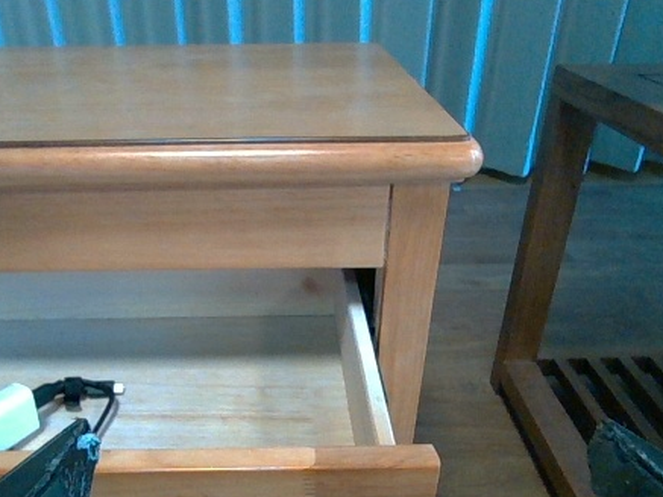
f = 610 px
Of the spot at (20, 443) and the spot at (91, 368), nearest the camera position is the spot at (20, 443).
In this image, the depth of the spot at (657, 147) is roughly 549 mm.
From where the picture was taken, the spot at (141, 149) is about 364 mm away.
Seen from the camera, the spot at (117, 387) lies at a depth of 451 mm.
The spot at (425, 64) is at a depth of 1552 mm.
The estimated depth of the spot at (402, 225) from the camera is 405 mm.
